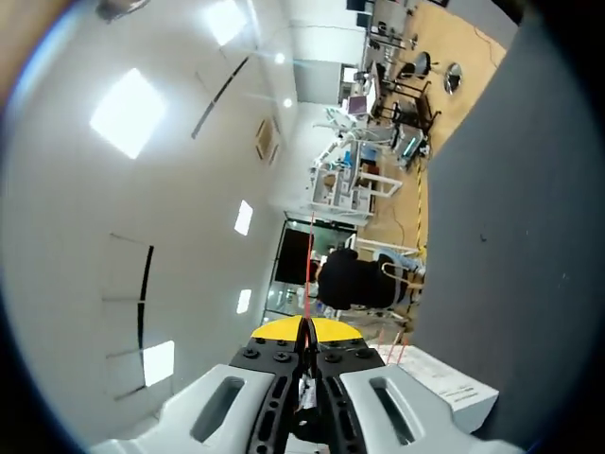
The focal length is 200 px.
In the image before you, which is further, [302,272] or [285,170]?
[285,170]

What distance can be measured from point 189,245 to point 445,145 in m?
2.634

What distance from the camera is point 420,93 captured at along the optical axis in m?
1.911

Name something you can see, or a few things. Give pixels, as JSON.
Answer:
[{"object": "white block", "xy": [443, 380]}, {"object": "red tape", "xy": [307, 288]}]

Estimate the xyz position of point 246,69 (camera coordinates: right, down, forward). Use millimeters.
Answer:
(-964, -2552, 2267)

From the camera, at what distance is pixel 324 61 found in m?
3.605

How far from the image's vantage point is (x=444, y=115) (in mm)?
1412

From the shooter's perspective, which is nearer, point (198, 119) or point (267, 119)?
point (198, 119)

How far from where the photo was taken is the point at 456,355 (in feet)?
0.682

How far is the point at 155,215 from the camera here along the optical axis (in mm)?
1540

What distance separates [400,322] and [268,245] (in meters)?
4.347

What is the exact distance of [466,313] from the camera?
0.226 m

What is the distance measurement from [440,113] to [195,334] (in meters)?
4.434

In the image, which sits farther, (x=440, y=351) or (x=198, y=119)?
(x=198, y=119)

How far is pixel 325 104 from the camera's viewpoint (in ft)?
16.724

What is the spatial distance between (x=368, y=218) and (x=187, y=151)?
13.595 ft

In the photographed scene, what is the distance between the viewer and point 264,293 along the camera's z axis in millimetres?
5646

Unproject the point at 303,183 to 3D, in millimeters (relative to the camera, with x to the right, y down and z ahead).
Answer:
(-86, -1181, 4896)
